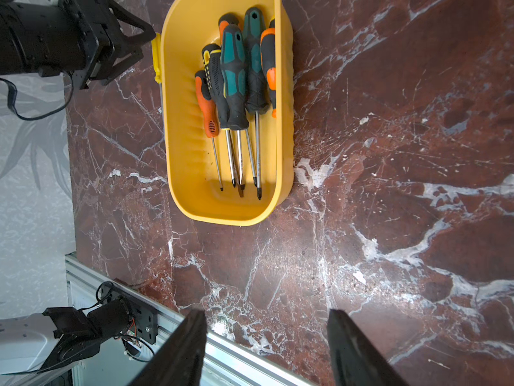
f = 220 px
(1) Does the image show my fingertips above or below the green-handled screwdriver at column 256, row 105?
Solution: below
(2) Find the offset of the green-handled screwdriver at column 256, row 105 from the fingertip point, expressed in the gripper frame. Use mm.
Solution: left 13, up 60 and forward 213
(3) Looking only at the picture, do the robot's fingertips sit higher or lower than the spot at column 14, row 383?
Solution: higher
